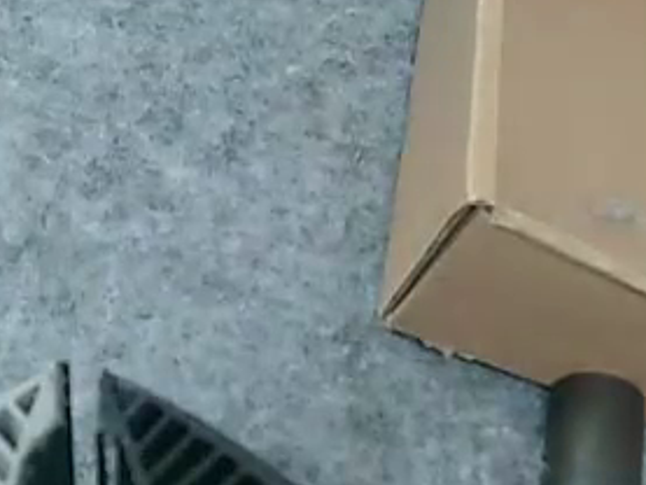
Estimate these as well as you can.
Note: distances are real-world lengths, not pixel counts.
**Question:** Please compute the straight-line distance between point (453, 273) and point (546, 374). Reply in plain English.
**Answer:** Estimated: 0.036 m.

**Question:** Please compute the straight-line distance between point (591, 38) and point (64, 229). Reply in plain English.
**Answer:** Estimated: 0.198 m.

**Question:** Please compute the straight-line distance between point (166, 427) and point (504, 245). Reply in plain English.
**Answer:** Estimated: 0.102 m.

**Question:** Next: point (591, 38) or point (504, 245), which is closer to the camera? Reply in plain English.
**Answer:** Point (504, 245) is closer to the camera.

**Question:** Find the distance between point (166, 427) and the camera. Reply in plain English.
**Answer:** Roughly 0.125 m.

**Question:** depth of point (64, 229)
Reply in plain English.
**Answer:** 0.213 m.

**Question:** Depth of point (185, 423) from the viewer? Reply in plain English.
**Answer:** It's 0.125 m away.

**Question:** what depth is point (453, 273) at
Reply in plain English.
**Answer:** Approximately 0.217 m.

